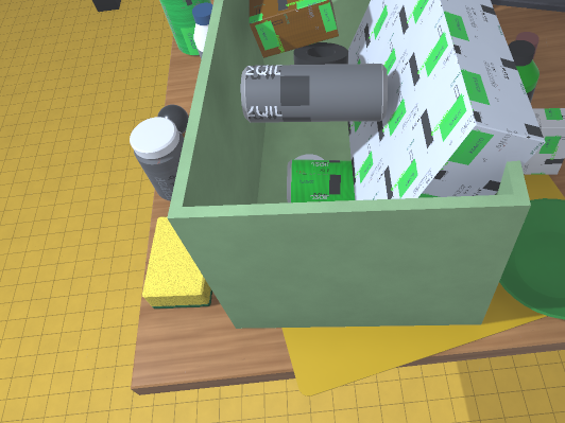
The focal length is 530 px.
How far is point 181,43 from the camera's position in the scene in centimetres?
83.1

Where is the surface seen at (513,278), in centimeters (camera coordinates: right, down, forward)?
(24.6, 7.1, 54.6)

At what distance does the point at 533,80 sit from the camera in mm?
601

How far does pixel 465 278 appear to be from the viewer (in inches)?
17.71

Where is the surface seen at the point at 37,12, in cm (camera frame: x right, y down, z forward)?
(-112.6, -92.3, 253.7)

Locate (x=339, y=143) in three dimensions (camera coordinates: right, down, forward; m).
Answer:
(0.076, -0.090, 0.696)

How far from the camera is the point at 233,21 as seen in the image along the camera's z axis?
0.576 metres

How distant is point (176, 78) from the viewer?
0.824m

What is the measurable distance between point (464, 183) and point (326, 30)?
0.267 meters

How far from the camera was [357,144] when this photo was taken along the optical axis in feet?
1.886

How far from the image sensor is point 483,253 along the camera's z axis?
0.413 meters

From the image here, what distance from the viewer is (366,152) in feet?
1.778

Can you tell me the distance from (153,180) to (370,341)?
0.322 m

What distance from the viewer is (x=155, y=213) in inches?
26.94
